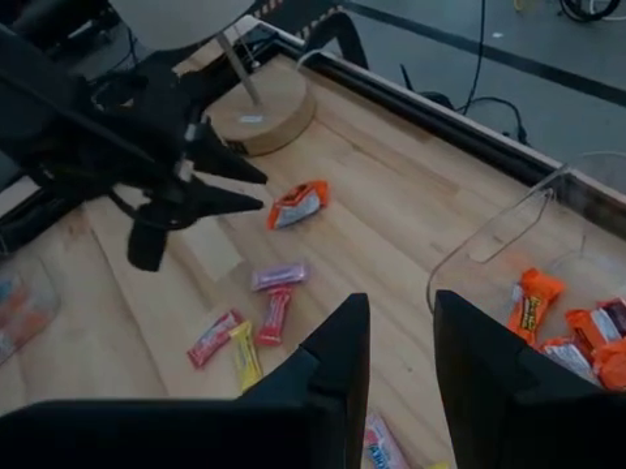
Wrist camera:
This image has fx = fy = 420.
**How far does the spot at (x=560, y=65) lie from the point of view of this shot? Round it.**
Roughly 1.59 meters.

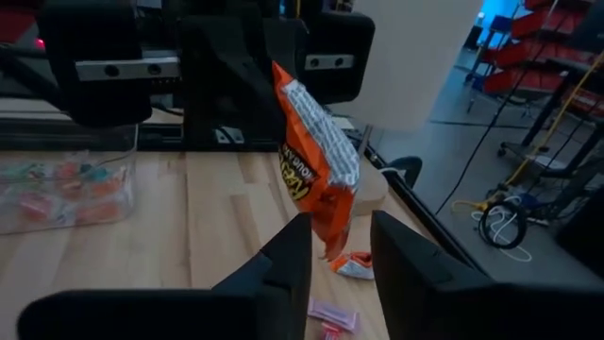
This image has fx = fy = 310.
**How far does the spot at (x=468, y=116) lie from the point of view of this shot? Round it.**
Roughly 3.78 meters.

